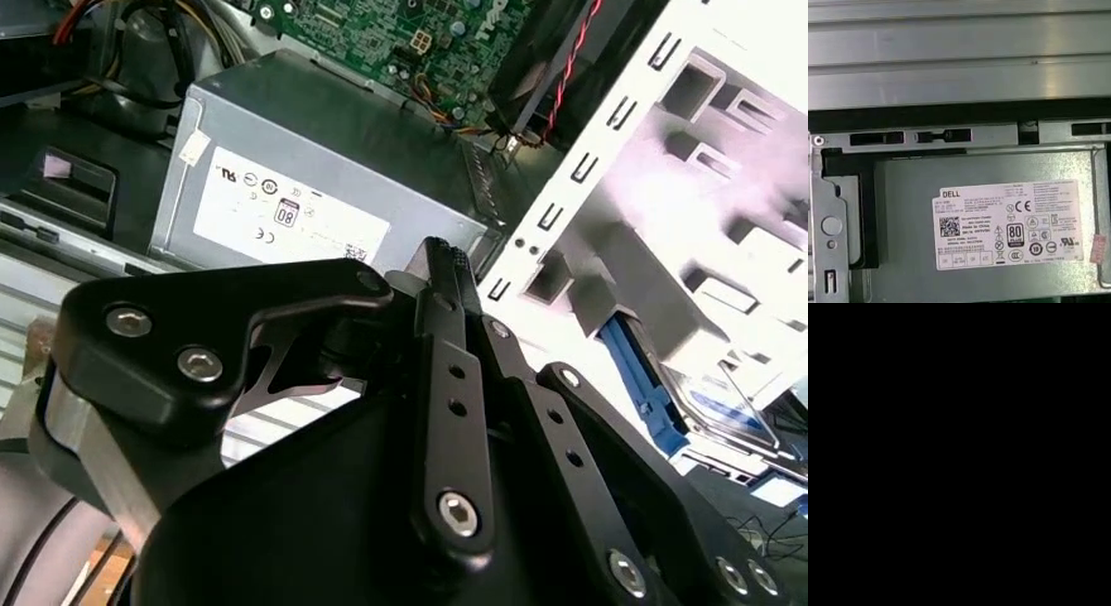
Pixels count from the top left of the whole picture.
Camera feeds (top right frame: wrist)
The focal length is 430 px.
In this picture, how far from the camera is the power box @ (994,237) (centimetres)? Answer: Around 22.4 centimetres
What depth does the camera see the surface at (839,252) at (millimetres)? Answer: Around 198 millimetres
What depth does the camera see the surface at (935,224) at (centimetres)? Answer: Around 22.0 centimetres
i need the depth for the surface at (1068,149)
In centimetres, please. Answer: Around 23.1 centimetres
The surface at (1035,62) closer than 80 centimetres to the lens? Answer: Yes
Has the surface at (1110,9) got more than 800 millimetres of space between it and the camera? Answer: No
